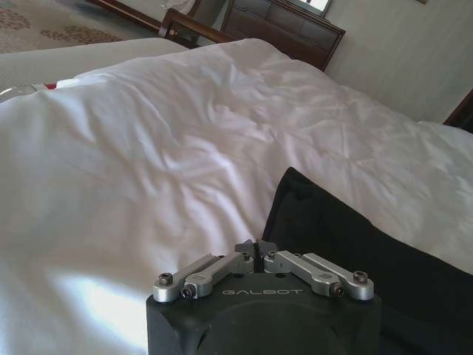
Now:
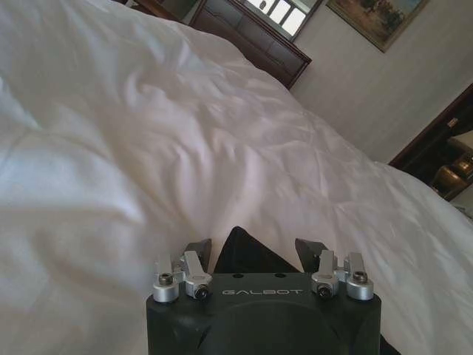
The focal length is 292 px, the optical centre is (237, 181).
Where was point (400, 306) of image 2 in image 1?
[397, 217]
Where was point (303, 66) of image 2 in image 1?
[337, 39]
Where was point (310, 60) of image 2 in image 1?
[343, 31]
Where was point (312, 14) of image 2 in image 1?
out of view
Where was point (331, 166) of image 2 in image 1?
[356, 135]
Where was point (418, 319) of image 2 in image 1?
[411, 224]
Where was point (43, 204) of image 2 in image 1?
[202, 171]
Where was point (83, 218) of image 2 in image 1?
[218, 175]
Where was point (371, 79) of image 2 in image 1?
[414, 35]
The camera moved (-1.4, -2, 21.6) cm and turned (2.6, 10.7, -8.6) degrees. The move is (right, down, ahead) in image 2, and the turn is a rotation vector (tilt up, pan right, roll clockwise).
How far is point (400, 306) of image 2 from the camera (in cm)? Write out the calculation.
Match in image 1: (397, 217)
Lens distortion: small
With the camera's turn undone = (397, 217) rotated by (-2.6, -10.7, 8.6) degrees = (326, 245)
Shift in x = 326 - 400 = -74 px
Pixels from centre = 326 - 237 = 89 px
Depth = (focal length × move right - pixels from centre × move ahead) / shift = (292 × (-1.4) - 89 × 21.6) / (-74) = (-408.8 - 1922.4) / (-74) = -2331.2 / (-74) = 31.5 cm
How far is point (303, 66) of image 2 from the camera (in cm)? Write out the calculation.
Match in image 1: (337, 39)
Lens distortion: small
With the camera's turn undone = (337, 39) rotated by (-2.6, -10.7, 8.6) degrees = (295, 73)
Shift in x = 295 - 303 = -8 px, too small to triangulate
Depth ≈ 274.3 cm
